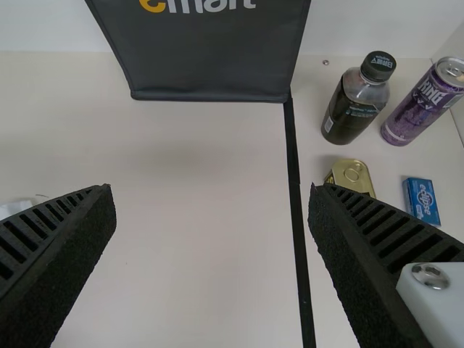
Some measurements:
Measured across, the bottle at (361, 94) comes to 0.070 m.
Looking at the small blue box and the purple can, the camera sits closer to the purple can.
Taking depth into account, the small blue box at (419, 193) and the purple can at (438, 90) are 0.161 m apart.
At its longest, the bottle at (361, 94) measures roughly 0.162 m.
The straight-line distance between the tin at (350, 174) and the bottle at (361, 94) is 0.117 m.
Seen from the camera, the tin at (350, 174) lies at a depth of 0.431 m.
